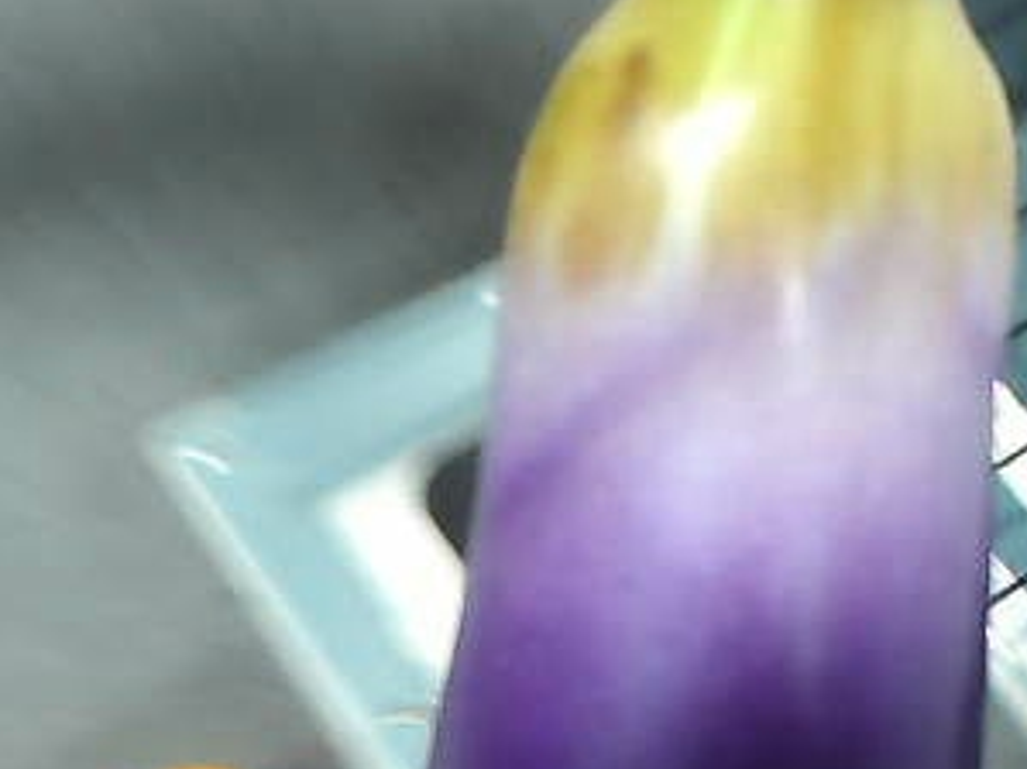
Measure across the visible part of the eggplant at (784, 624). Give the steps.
True size ≈ 3.2 cm
Opposite edges: (464, 615), (979, 630)
Size in the image = √((979 − 464)² + (630 − 615)²) = 515 px
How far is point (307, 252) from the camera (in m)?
0.41
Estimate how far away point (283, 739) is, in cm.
36.4
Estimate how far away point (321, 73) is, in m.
0.43
